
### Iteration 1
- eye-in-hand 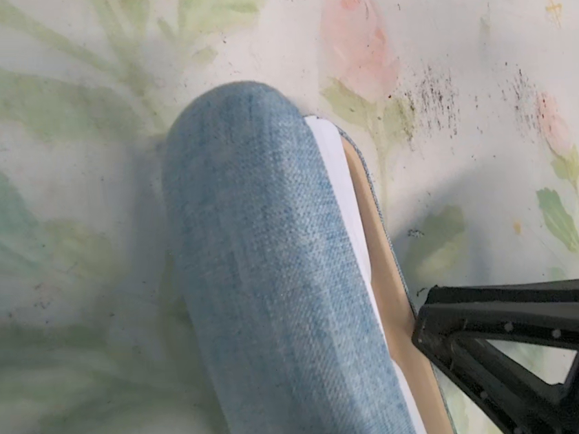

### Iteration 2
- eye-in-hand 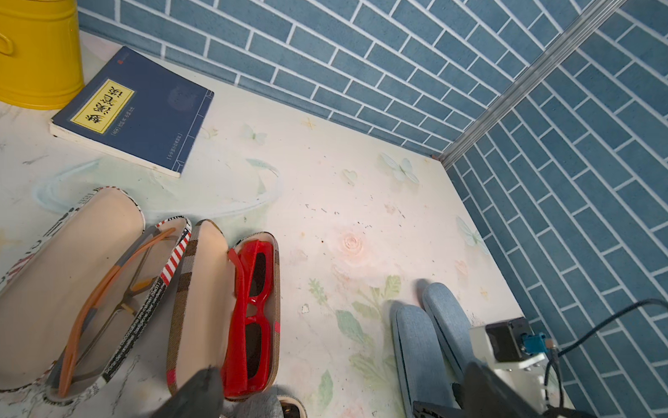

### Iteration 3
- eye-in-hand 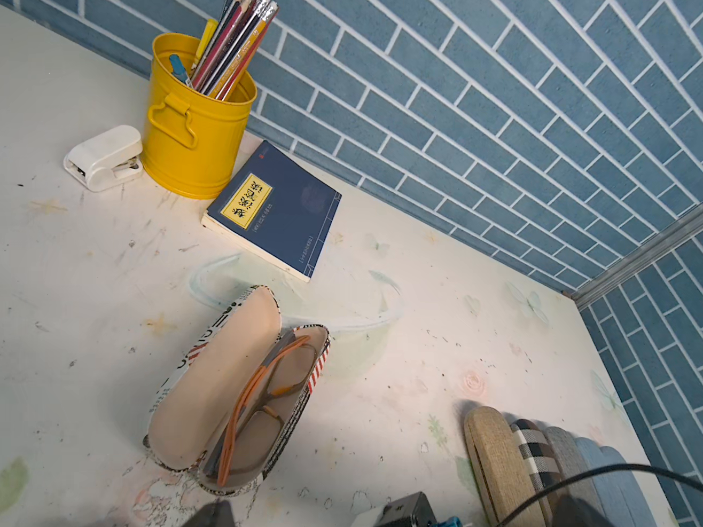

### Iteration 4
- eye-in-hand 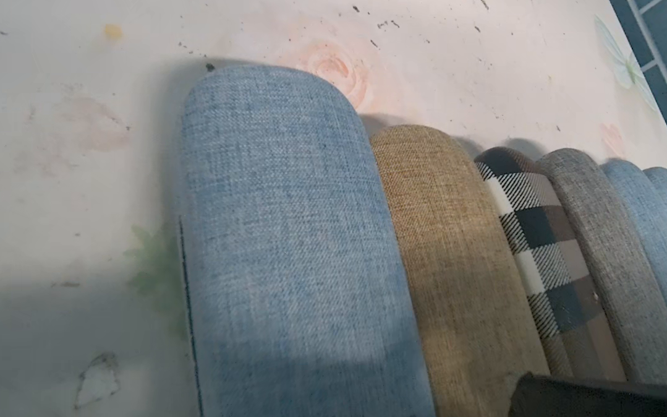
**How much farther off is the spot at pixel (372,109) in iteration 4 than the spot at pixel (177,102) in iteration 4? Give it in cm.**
5 centimeters

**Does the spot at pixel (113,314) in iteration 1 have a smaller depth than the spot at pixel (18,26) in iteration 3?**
yep

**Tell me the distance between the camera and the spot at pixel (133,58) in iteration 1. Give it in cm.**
16 centimeters

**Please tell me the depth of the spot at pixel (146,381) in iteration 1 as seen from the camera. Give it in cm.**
15 centimeters

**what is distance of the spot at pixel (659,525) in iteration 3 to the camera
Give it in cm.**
49 centimeters

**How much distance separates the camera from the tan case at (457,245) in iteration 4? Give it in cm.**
14 centimeters

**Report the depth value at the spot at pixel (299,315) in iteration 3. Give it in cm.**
41 centimeters

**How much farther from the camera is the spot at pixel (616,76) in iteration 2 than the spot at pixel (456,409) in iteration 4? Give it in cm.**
45 centimeters

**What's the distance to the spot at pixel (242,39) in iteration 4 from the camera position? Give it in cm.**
17 centimeters

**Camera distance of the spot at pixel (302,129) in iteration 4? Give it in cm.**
13 centimeters

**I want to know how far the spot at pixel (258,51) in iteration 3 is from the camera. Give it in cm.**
53 centimeters

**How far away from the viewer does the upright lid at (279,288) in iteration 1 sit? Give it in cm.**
9 centimeters

